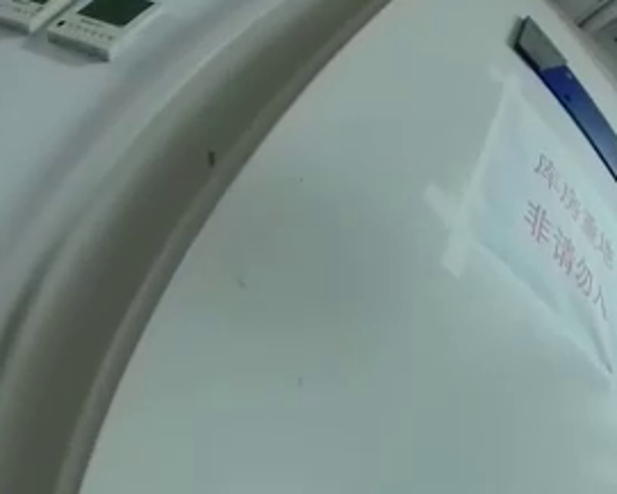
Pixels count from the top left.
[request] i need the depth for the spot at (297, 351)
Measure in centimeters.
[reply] roughly 20 cm
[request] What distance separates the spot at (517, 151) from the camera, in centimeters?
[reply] roughly 34 cm
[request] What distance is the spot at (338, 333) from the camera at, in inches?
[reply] roughly 8 in
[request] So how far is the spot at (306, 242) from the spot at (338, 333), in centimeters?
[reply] roughly 6 cm
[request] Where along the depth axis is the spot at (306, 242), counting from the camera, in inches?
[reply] roughly 9 in
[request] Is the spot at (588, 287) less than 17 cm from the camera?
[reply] no
